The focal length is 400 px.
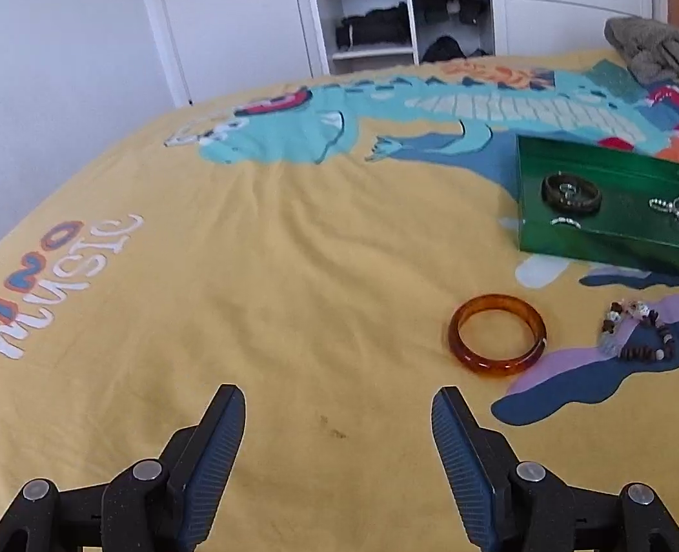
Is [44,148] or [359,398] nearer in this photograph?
[359,398]

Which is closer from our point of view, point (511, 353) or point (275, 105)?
point (511, 353)

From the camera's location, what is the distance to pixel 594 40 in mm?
1165

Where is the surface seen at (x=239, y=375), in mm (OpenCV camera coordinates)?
(-75, 74, 286)

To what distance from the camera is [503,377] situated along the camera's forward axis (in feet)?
0.845

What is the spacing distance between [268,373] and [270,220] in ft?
0.692

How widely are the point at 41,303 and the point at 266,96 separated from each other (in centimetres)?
81.5

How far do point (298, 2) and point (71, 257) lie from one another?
6.458 feet

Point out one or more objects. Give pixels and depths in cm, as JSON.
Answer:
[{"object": "yellow bed cover", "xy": [265, 261], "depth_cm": 39.2}]

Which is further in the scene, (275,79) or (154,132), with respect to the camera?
(275,79)

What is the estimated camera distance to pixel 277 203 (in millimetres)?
471

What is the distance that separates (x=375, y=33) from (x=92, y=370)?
5.585ft

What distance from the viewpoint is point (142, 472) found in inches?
2.71

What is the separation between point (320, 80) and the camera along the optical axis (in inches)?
41.31

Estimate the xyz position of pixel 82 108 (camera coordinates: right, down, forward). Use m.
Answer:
(-1.290, -0.855, 1.572)

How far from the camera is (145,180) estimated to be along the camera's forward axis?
64.9 cm

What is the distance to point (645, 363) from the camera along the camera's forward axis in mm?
227

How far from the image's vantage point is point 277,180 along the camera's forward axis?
515 mm
